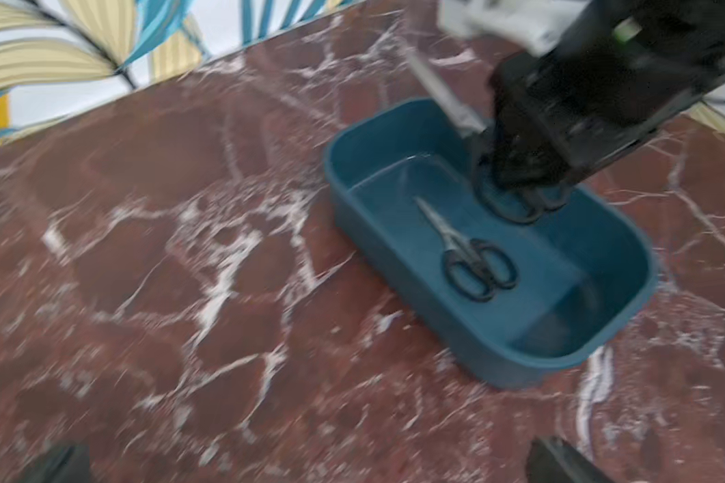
[request] How far off are the gripper fingertips from the blue-handled scissors at (479, 266), in cm? Roughly is fine.
[reply] I estimate 34cm.
